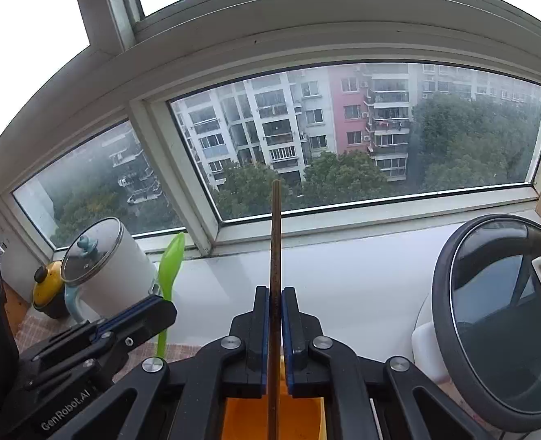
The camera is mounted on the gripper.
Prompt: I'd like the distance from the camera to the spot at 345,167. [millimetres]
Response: Roughly 440mm

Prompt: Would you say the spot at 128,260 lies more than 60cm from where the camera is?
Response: No

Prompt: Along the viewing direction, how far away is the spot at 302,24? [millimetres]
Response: Roughly 230mm

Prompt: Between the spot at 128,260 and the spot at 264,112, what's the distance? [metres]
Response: Roughly 0.345m

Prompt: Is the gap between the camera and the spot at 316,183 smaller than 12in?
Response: No

